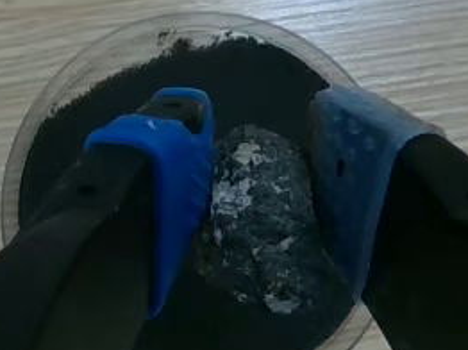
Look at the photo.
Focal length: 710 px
[request] For a 0.012 m opening, is the dark grey mineral at (261, 222) narrow enough? True or false?
[reply] False.
[request] distance camera the black iron filings at (236, 75)
[reply] 0.173 m.
[request] How long is the dark grey mineral at (261, 222) please?
[reply] 0.038 m.
